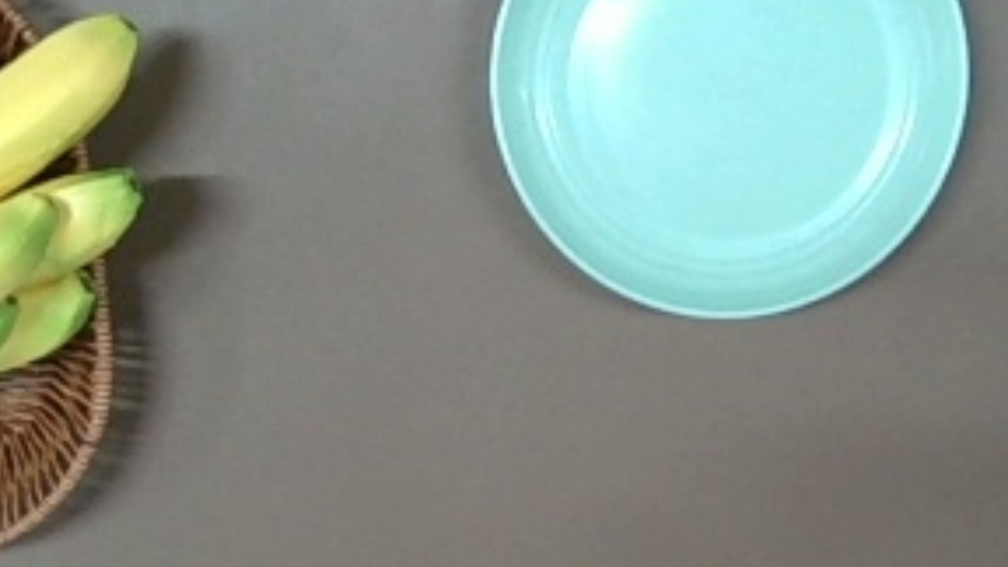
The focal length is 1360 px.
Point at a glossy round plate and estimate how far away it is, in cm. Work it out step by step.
Pixel: (733, 47)
Edge pixels: (491, 77), (967, 77)
Apparent span = 967 - 491 = 476 px
Actual span ≈ 19.9 cm
Depth = focal length · actual span / apparent span = 1360 · 19.9 / 476 = 56.9 cm
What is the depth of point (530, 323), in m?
0.617
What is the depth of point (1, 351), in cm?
57.4
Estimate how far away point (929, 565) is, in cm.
63.3
